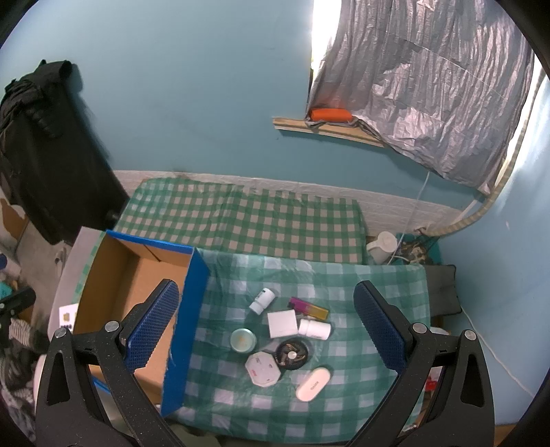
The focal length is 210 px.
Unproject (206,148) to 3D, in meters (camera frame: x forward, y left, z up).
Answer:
(0.856, 0.261, 0.321)

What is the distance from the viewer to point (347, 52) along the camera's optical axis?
1.544ft

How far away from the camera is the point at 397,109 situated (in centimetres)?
57.5

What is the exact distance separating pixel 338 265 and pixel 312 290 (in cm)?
8.1

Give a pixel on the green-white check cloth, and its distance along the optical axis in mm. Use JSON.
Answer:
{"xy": [361, 389], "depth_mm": 287}

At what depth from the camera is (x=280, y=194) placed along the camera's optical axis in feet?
3.181

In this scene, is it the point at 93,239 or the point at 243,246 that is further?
the point at 243,246

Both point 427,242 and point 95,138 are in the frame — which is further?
point 427,242

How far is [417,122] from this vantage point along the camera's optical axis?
556 millimetres

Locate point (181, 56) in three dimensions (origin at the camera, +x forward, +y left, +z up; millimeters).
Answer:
(503, 285, 554)

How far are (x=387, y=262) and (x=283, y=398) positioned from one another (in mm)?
975

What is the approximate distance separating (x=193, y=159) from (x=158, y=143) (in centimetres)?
19.5

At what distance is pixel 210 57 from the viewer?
0.512 metres

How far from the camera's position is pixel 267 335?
0.363 m

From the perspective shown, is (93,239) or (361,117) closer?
(93,239)

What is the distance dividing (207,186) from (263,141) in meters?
0.382

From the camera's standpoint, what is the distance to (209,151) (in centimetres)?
87.2

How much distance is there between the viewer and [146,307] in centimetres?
8.0
